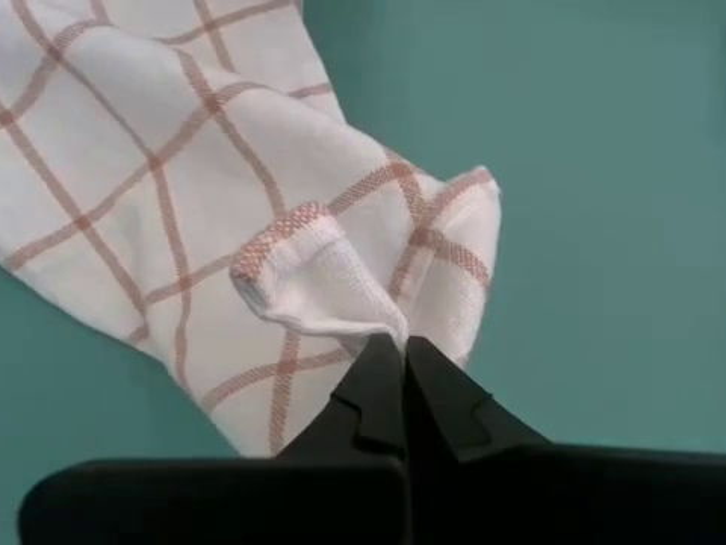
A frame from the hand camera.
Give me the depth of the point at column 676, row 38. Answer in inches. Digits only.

17.3

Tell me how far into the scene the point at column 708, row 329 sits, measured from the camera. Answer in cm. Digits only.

36.0

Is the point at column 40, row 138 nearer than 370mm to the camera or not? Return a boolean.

True

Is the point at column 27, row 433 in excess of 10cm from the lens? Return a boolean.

True

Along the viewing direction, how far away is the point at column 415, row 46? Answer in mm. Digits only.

365

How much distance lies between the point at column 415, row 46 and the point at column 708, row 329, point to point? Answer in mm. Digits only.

296

